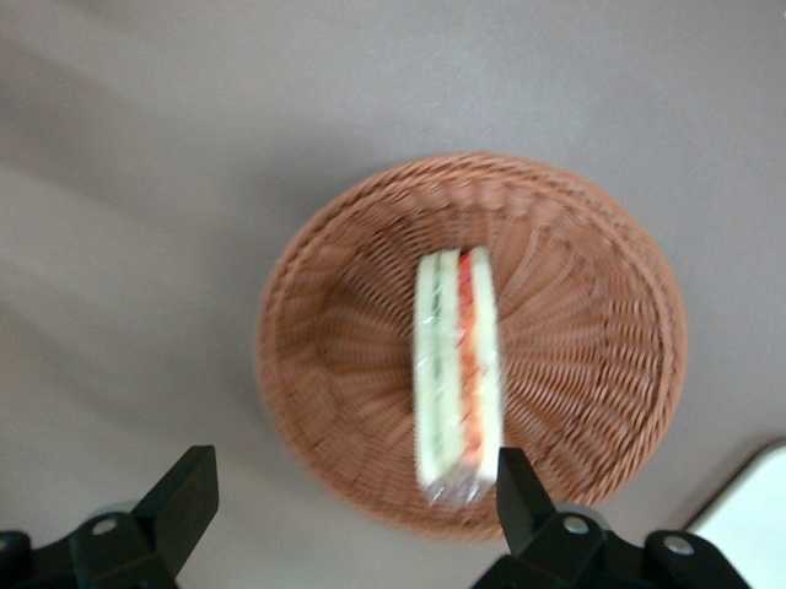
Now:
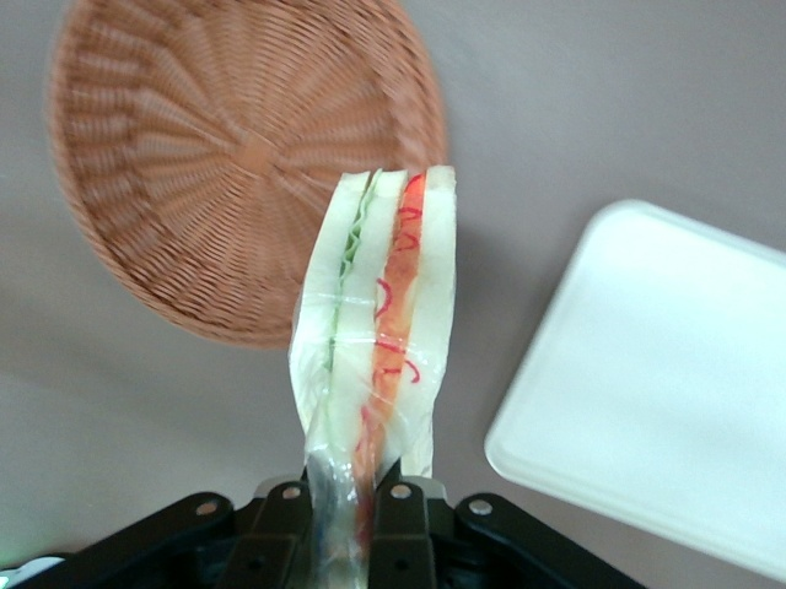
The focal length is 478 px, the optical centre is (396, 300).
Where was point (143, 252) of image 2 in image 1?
[316, 425]
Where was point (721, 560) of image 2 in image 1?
out of view
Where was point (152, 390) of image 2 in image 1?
[272, 530]
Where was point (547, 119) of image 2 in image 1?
[743, 358]
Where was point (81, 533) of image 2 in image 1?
out of view
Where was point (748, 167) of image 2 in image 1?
out of view
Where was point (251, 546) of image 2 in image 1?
on the gripper
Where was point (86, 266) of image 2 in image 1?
[230, 410]
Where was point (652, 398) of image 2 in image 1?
out of view
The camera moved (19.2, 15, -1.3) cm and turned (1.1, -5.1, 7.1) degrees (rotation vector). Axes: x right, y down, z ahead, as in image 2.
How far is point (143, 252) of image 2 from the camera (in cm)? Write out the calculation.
Match in image 1: (316, 425)
Lens distortion: small
With the camera's turn undone = (316, 425) rotated by (-1.1, 5.1, -7.1) degrees = (375, 440)
Parallax in x = 375 - 143 = 232 px
Pixels from centre = 375 - 396 = -21 px
Depth = (focal length × move right - pixels from centre × move ahead) / parallax = (478 × 19.2 - (-21) × (-1.3)) / 232 = (9177.6 - 27.3) / 232 = 9150.3 / 232 = 39.4 cm
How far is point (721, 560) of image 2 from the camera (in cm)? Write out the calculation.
Match in image 1: out of view, so can't triangulate
Estimated depth ≈ 45.0 cm
